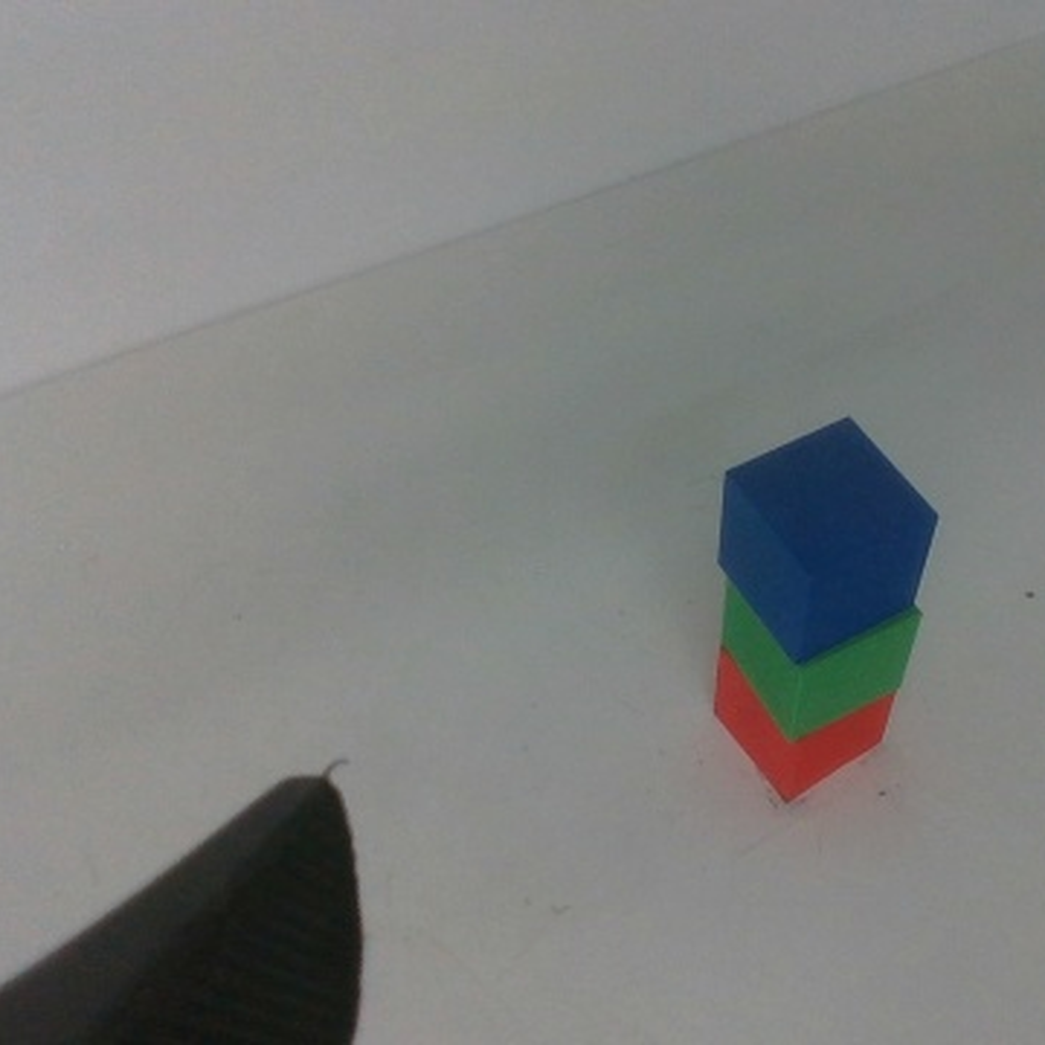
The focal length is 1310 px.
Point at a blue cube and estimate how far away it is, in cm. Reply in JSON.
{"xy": [825, 521], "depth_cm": 40.9}
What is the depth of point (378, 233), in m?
0.699
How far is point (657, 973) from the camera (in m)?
0.474
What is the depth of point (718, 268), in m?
0.721
